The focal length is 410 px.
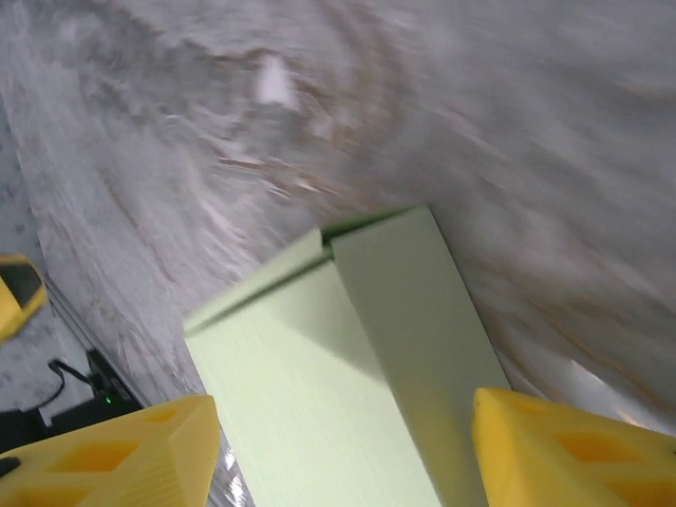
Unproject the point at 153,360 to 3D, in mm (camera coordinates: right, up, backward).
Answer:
(-155, -89, -342)

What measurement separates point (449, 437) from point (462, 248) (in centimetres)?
4.9

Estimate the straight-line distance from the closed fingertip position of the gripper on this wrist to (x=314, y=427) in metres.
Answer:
0.025

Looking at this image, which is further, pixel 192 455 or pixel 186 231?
pixel 186 231

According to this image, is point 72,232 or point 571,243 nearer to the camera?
point 571,243

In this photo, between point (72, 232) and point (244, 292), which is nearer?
point (244, 292)

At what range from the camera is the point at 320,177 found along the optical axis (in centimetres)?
14.6

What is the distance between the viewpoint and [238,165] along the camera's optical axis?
179 mm

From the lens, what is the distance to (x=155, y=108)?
220 mm

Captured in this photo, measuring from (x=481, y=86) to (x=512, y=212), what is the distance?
3.2 centimetres

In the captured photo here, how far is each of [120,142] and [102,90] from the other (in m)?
0.036

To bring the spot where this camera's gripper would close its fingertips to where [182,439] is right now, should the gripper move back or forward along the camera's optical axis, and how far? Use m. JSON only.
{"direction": "back", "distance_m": 0.018}

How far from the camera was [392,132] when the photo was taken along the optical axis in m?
0.120

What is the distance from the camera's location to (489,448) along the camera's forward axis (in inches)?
3.31

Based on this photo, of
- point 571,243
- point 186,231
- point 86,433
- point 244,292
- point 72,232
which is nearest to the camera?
point 86,433

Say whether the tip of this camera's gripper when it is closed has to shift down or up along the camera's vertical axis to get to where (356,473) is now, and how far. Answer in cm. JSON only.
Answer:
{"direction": "down", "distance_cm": 2.1}

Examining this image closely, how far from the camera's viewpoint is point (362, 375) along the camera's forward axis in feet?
0.308

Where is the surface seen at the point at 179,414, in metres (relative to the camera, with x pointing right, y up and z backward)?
(-0.031, -0.031, -0.079)

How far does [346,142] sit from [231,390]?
93 mm

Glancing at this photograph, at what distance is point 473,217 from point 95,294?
1.405 feet

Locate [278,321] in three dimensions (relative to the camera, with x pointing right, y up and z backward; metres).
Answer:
(-0.017, -0.018, -0.112)

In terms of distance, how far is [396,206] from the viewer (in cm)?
12.6

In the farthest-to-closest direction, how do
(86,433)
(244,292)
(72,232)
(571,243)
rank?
1. (72,232)
2. (244,292)
3. (571,243)
4. (86,433)

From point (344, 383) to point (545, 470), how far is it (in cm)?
4.8

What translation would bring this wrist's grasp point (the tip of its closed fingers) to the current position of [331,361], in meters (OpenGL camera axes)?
(-0.003, 0.009, -0.007)

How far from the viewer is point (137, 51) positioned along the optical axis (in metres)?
0.217

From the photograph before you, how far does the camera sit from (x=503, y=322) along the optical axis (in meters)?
0.111
